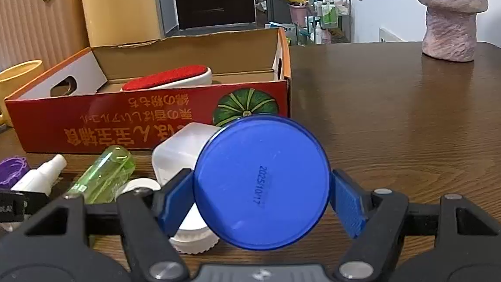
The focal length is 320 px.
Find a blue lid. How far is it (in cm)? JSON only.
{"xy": [263, 170], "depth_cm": 13.5}
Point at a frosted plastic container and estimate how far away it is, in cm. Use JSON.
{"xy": [178, 153], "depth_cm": 23.7}
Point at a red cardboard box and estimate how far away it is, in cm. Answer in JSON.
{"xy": [74, 110], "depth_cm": 28.5}
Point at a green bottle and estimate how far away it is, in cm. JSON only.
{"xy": [111, 170], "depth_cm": 24.2}
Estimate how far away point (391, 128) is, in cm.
32.2
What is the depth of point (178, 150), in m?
0.240
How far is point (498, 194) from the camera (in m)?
0.206
